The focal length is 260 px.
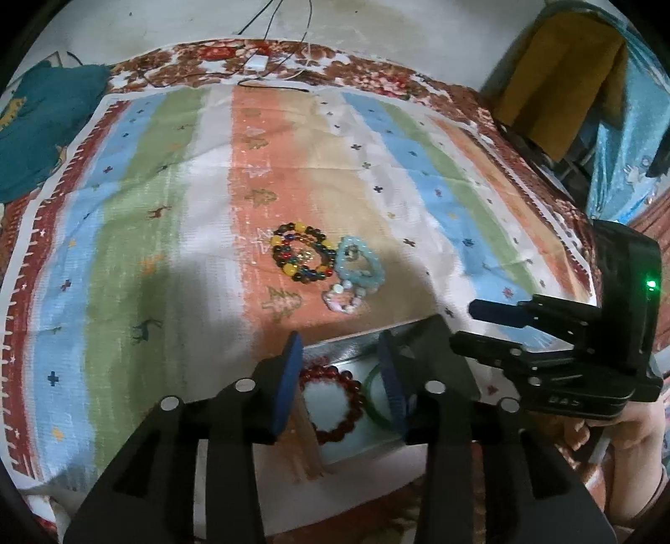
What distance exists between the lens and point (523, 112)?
834 millimetres

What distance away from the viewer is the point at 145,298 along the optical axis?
204mm

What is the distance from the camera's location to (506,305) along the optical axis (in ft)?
0.59

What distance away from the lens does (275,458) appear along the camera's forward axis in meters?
0.17

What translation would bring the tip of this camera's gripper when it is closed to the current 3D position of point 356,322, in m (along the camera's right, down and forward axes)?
(0.019, 0.013, 0.137)

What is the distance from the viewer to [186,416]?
0.06 meters

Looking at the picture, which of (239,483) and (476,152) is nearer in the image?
(239,483)

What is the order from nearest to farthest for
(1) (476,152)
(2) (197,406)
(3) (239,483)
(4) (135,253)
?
(3) (239,483)
(2) (197,406)
(4) (135,253)
(1) (476,152)

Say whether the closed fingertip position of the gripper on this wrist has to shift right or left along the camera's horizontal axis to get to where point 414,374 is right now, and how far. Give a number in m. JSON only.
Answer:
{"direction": "right", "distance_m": 0.027}

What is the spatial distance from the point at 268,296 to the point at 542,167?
4.440 ft

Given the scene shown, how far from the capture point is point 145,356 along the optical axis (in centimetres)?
17.4

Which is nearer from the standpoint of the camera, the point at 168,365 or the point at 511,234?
the point at 168,365

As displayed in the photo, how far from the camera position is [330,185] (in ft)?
1.22

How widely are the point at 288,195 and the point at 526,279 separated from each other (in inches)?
18.08

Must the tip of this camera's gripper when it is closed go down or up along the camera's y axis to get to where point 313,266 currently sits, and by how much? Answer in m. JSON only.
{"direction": "up", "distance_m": 0.046}

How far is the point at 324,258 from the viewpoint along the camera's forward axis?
0.30 meters

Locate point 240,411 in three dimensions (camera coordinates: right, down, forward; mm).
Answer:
(-29, 40, 64)

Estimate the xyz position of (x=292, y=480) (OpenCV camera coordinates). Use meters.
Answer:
(-0.039, 0.167, 0.160)

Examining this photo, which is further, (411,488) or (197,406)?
(411,488)

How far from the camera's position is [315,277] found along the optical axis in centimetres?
28.1

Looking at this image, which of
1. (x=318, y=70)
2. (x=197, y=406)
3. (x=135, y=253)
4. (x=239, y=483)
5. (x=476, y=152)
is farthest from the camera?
(x=476, y=152)

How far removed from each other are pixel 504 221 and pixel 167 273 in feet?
2.11

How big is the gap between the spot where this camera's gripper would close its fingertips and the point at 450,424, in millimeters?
79

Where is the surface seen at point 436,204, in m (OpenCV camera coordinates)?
(0.175, -0.132, 0.431)

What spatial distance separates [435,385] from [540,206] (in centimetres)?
93.5

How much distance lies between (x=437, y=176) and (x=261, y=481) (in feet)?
1.88

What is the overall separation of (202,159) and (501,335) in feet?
1.63
